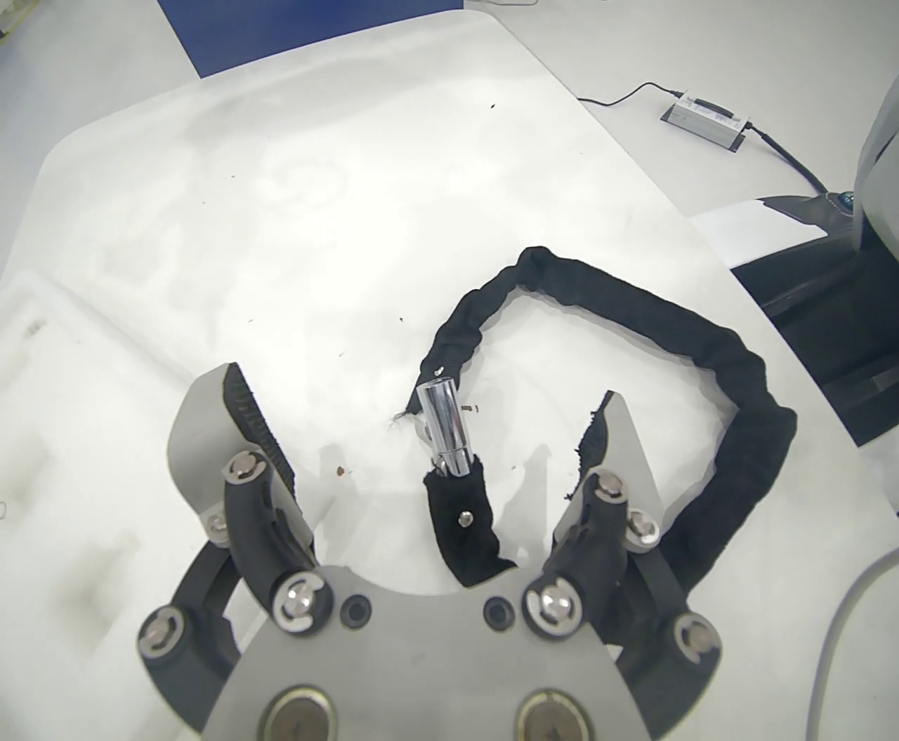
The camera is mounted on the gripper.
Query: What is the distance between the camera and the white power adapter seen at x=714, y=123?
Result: 108.8 cm
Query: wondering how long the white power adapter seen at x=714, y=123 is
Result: 26.8 cm
